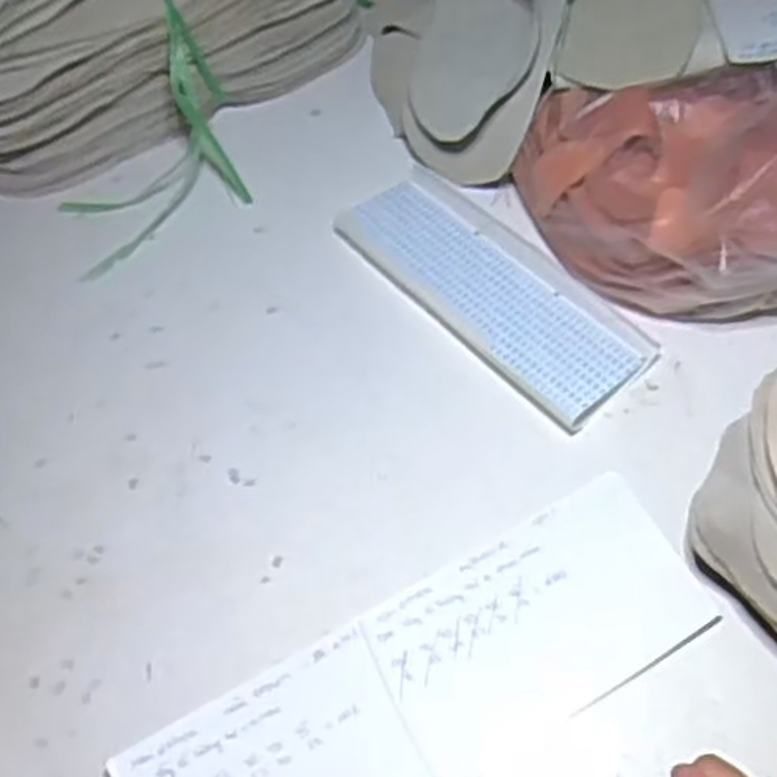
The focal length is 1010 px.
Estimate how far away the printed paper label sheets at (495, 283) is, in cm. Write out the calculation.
Edges: (374, 195), (612, 398)
Actual size ≈ 18.7 cm
Size in the image = √((612 − 374)² + (398 − 195)²) = 313 px
Depth = focal length × actual size / size in the image = 1010 × 18.7 / 313 = 60.3 cm
